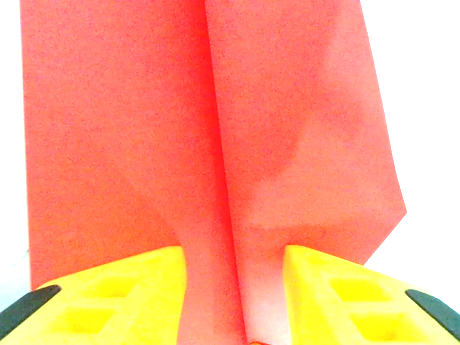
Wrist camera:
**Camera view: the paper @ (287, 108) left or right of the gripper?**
Right.

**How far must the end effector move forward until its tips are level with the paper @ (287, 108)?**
1.5 centimeters.

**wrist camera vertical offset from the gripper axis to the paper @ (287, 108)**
Up by 4.8 centimeters.

